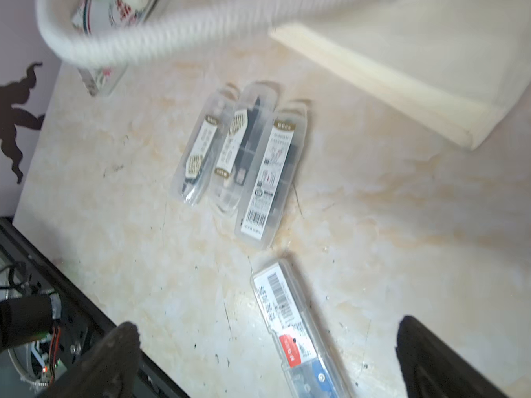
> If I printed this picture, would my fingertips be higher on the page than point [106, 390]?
yes
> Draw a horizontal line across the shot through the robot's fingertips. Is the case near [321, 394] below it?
yes
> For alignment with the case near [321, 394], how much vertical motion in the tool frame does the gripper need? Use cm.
14.6 centimeters down
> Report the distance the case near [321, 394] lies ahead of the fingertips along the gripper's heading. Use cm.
5.7 centimeters
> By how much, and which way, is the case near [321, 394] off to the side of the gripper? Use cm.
4.1 centimeters right
